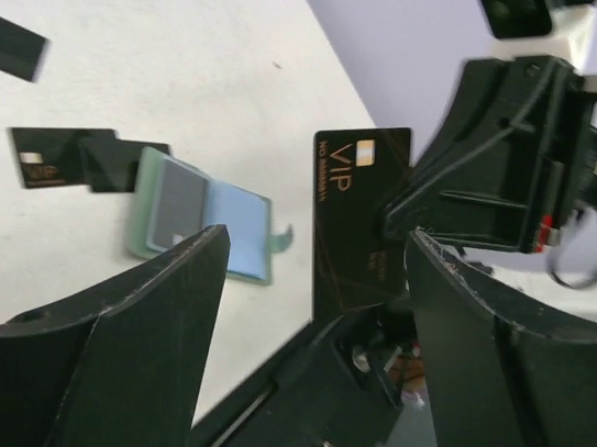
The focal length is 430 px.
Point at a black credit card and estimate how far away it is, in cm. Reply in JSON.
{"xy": [362, 166], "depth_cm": 18.7}
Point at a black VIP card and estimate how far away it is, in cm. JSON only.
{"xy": [50, 160], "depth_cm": 34.8}
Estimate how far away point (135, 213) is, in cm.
37.3
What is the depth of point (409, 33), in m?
0.75
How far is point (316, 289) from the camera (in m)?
0.19
